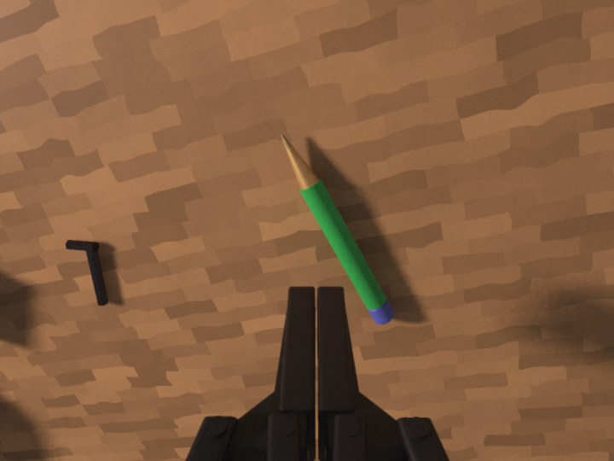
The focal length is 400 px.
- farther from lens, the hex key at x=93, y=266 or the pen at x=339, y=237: The hex key
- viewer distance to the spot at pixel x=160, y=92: 0.159 m
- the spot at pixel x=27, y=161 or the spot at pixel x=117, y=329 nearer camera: The spot at pixel x=27, y=161
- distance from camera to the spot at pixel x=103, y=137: 0.170 m
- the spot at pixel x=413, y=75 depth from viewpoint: 0.144 m
